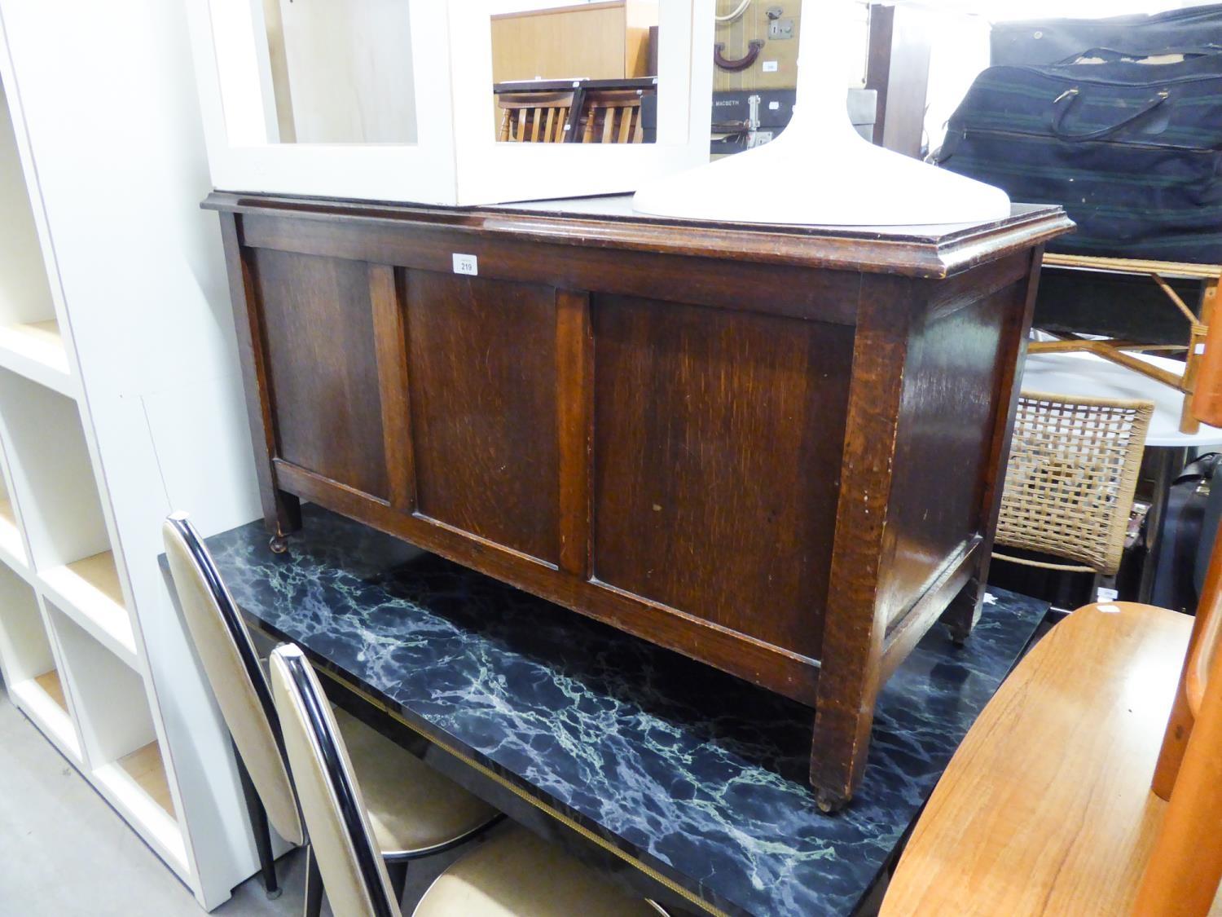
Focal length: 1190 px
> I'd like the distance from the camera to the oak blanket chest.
1.52 m
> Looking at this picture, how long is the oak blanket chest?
1.00 m
